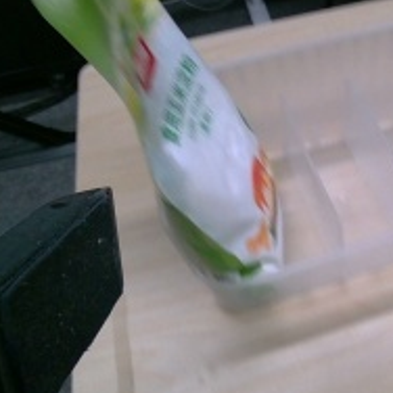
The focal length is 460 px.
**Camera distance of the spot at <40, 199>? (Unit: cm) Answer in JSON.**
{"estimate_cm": 130.1}

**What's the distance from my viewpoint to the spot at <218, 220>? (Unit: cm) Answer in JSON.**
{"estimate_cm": 24.4}

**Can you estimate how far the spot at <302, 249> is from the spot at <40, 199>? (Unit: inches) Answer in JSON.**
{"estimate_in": 43.1}

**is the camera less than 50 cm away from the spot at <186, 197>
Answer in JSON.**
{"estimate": true}

